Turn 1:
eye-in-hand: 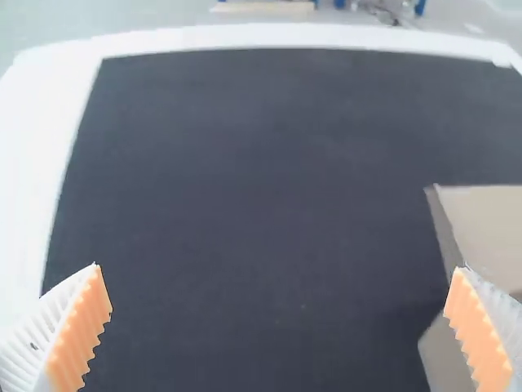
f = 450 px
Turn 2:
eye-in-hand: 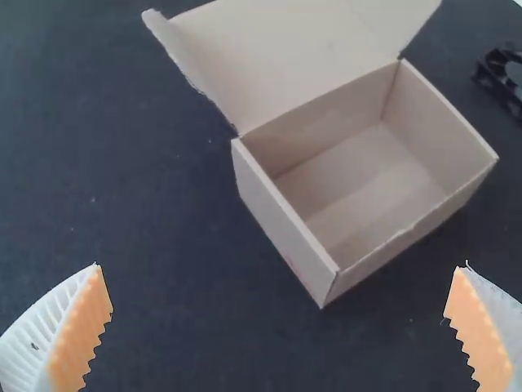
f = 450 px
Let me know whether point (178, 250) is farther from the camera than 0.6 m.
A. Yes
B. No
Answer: B. No
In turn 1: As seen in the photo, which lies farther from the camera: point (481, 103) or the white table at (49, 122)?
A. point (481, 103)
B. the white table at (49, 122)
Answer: A. point (481, 103)
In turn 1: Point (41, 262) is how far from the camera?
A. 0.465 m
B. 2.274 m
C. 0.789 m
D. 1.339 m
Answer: A. 0.465 m
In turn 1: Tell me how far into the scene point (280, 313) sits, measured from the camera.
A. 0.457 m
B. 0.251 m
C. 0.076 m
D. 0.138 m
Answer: A. 0.457 m
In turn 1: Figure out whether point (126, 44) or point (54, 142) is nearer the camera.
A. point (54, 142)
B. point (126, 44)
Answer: A. point (54, 142)
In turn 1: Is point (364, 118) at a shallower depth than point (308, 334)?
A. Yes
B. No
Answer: B. No
